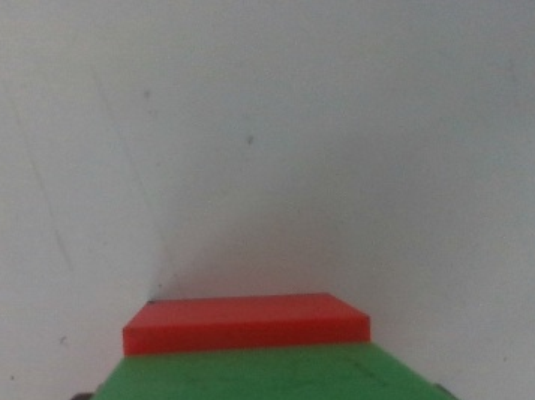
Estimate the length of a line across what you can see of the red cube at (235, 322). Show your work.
True size ~ 5.6 cm
Endpoints: (123, 329), (366, 315)
Size in pixels = sqrt((366 - 123)**2 + (329 - 315)**2) = 243 px
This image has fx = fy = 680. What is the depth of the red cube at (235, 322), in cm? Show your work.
Distance from the camera = focal length * true size / size in pixels = 680 * 5.6 / 243 = 15.7 cm
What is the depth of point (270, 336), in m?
0.15
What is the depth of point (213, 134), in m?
0.18
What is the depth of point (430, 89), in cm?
17.6
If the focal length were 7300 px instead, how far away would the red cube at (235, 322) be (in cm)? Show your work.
Distance from the camera = focal length * true size / size in pixels = 7300 * 5.6 / 243 = 168.2 cm
